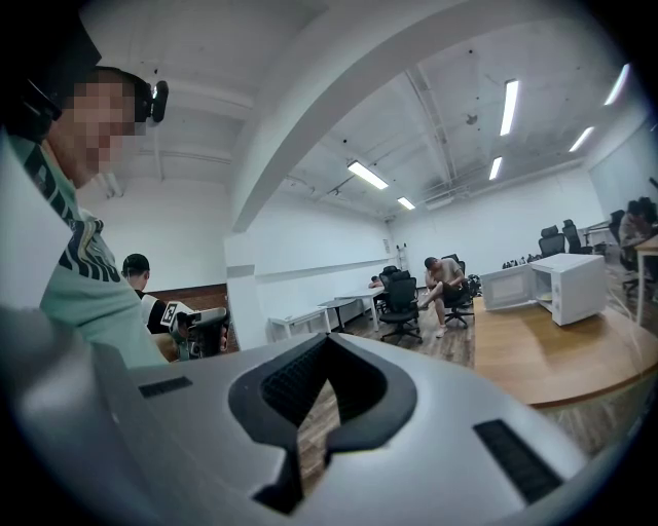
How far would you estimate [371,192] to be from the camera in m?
4.190

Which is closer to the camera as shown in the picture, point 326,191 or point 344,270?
point 326,191

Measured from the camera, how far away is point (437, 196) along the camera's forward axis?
4.430m

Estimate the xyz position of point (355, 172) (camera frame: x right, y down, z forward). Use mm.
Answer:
(427, -1470, 2362)

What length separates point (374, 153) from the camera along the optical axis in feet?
8.926

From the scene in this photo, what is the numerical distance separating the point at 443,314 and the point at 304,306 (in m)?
2.360

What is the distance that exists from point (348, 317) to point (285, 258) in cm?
209.3

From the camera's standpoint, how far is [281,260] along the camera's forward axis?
8.997 ft

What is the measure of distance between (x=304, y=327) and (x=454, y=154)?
17.895ft

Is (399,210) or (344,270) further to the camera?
(399,210)

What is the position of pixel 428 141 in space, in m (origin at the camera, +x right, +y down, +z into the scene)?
(1.968, -2.384, 2.342)

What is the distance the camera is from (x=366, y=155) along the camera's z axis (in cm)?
274.9

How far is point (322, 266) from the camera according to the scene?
132.74 inches

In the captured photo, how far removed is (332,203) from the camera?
4.044 m

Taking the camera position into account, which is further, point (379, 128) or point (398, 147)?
point (398, 147)

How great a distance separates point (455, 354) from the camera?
53.00 inches

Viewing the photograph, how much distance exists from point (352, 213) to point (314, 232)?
1795mm

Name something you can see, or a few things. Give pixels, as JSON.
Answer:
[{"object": "microwave", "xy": [563, 288]}, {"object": "table", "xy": [545, 360]}]
